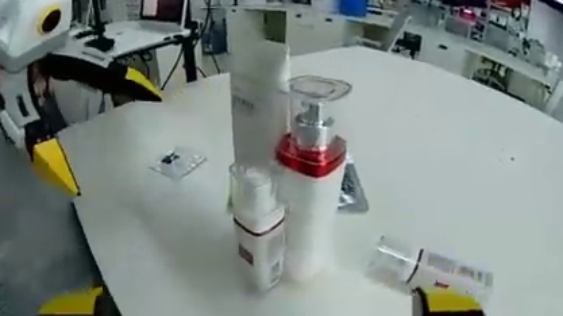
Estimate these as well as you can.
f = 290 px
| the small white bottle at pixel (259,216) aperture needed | 3.2 cm |
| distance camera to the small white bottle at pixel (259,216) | 17.3 cm |
